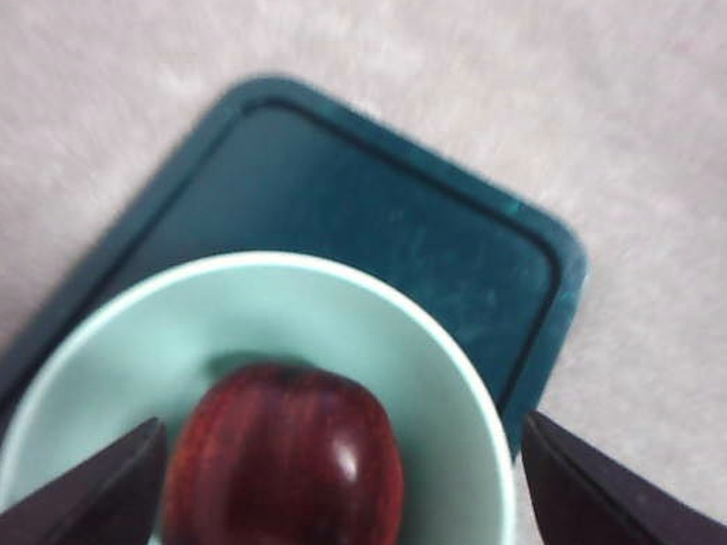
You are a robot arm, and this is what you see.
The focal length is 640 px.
the dark maroon plum located at column 283, row 486 in-plane end effector correction: left 1.7cm, down 3.5cm
the teal bowl located at column 449, row 405 left-right offset from the gripper axis: right 2.9cm
